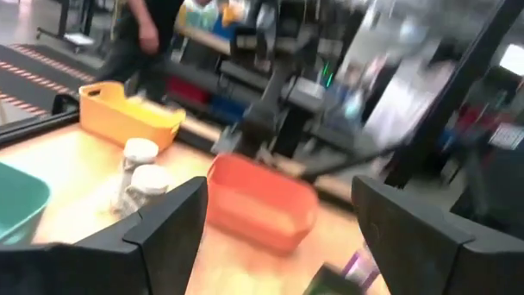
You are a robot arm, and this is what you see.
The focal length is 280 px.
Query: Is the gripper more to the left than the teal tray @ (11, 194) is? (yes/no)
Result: no
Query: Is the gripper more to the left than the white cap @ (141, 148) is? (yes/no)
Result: no
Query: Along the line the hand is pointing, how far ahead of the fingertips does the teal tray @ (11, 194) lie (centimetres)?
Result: About 17.3 cm, forward only.
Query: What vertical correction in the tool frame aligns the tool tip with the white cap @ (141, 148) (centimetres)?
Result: It's 8.7 cm down in the gripper's frame.
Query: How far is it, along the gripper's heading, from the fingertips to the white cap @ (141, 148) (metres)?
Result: 0.270 m more.
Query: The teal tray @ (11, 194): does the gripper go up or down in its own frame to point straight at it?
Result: You'd move down.
